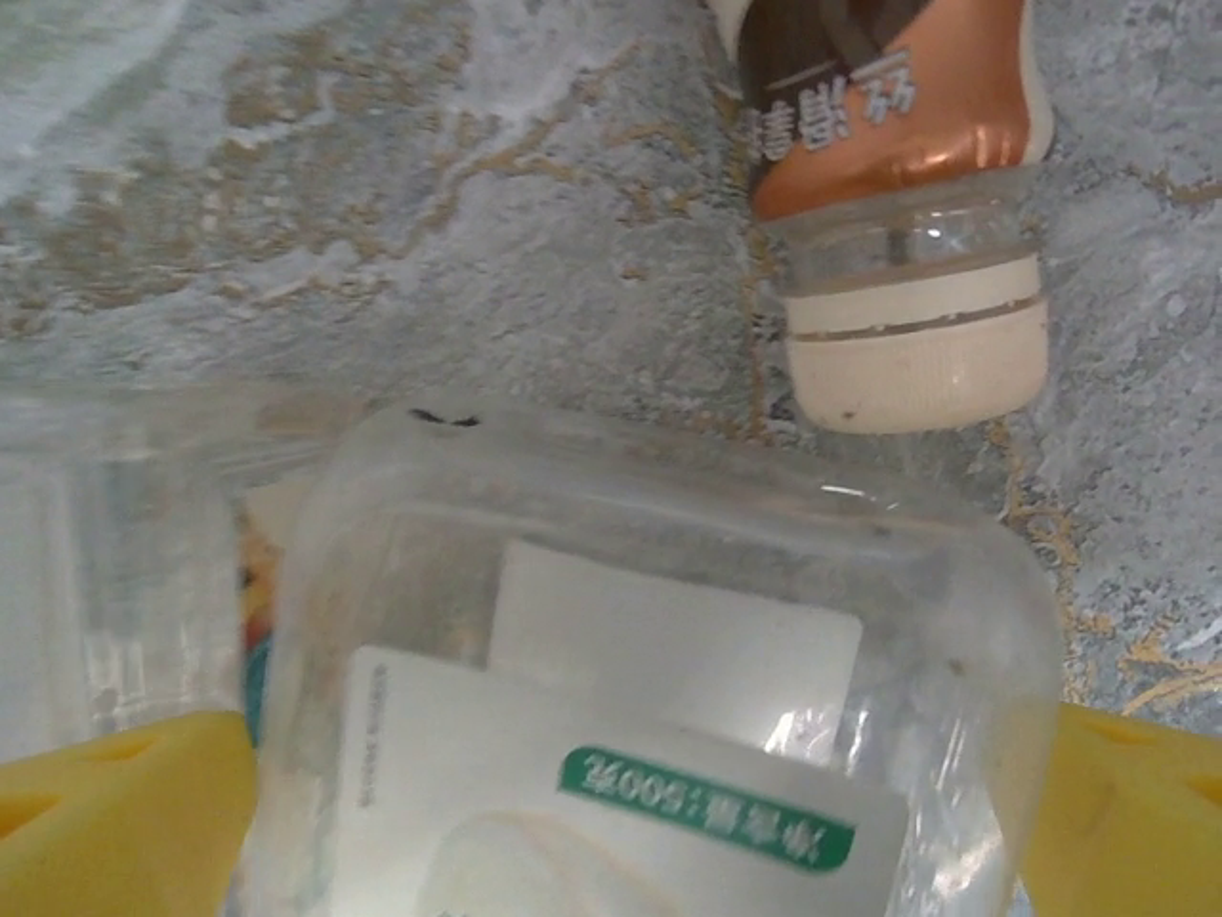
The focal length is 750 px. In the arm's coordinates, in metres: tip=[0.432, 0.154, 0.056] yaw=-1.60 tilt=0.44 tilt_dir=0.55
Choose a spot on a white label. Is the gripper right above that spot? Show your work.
White label: at (650, 726)
Going straight down, the gripper lands at: (621, 741)
Offset right in the image ≈ 0.006 m
Offset up in the image ≈ 0.008 m
Image right, in the arm's axes = (cos(yaw), sin(yaw)) = (cos(-1.60), sin(-1.60)) = (-0.029, -1.000)
Image up, in the arm's axes = (-sin(yaw), cos(yaw)) = (1.000, -0.029)
Move = offset right · image right + offset up · image up = 0.006 · (-0.029, -1.000) + 0.008 · (1.000, -0.029) = (0.008, -0.006) m
Goal = tip + move = (0.432, 0.154) + (0.008, -0.006) = (0.440, 0.148) m
Length of the move = √(0.008² + (-0.006)²) = 0.010 m
Lined up (within 0.02 m)? 0.010 < 0.02, so yes
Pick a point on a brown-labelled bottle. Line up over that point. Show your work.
Brown-labelled bottle: at (898, 172)
Going straight down, the gripper lands at: (621, 741)
Offset right in the image ≈ 0.032 m
Offset up in the image ≈ 0.067 m
Image right, in the arm's axes = (cos(yaw), sin(yaw)) = (cos(-1.60), sin(-1.60)) = (-0.029, -1.000)
Image up, in the arm's axes = (-sin(yaw), cos(yaw)) = (1.000, -0.029)
Move = offset right · image right + offset up · image up = 0.032 · (-0.029, -1.000) + 0.067 · (1.000, -0.029) = (0.066, -0.034) m
Goal = tip + move = (0.432, 0.154) + (0.066, -0.034) = (0.498, 0.120) m
Length of the move = √(0.066² + (-0.034)²) = 0.074 m
Already lined up (within 0.02 m)? 0.074 ≥ 0.02, so no
